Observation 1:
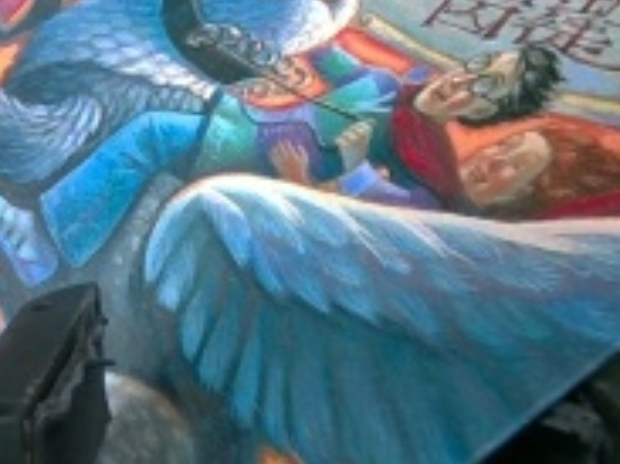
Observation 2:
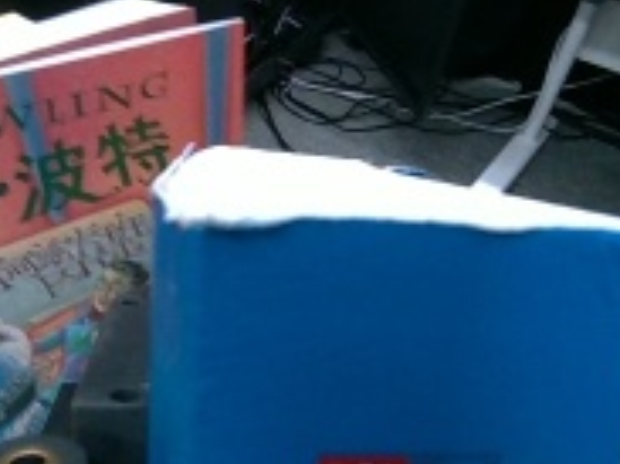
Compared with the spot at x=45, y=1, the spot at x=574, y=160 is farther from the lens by 0.326 m.
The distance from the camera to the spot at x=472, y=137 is 1.936 m.
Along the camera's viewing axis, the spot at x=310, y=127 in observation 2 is 1.849 m out.
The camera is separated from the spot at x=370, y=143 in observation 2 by 1.836 m.
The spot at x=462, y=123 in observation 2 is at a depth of 1.973 m.
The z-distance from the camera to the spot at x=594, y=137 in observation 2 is 2.036 m.
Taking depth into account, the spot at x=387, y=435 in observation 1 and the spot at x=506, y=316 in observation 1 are 0.019 m apart.
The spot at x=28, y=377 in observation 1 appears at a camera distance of 0.071 m.
